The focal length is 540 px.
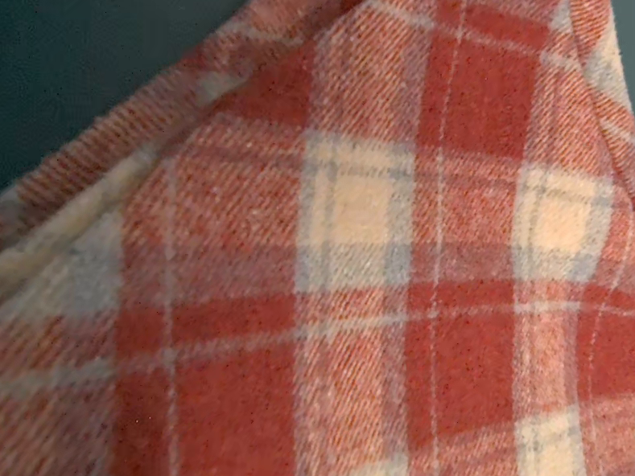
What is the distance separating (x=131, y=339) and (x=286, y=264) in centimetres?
4.1

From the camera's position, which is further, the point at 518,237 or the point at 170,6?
the point at 518,237

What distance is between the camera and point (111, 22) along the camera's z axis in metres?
0.146

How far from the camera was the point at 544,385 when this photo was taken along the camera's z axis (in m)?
0.197

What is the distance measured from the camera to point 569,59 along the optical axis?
0.624 ft

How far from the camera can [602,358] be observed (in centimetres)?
21.3

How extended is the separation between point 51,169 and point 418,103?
10.1 centimetres

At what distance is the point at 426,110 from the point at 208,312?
8.9 cm

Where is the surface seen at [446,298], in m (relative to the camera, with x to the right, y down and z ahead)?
(0.044, 0.019, 0.176)

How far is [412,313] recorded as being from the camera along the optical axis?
170 millimetres

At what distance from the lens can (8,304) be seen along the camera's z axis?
12.3cm

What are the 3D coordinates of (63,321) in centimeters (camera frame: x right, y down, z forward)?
(-5.1, 1.6, 12.6)

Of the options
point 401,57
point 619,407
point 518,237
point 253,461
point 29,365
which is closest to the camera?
point 29,365

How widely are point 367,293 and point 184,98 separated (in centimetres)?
7.1

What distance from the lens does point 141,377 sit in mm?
133

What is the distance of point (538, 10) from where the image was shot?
0.184m

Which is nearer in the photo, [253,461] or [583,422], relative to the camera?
[253,461]

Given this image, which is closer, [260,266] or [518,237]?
[260,266]

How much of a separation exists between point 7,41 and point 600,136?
0.191 meters

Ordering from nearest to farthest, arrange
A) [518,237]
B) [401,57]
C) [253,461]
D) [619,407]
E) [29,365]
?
1. [29,365]
2. [253,461]
3. [401,57]
4. [518,237]
5. [619,407]

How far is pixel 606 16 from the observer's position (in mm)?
194

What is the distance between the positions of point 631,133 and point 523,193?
6.3cm

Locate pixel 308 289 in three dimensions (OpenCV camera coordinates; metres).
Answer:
(-0.001, 0.013, 0.154)
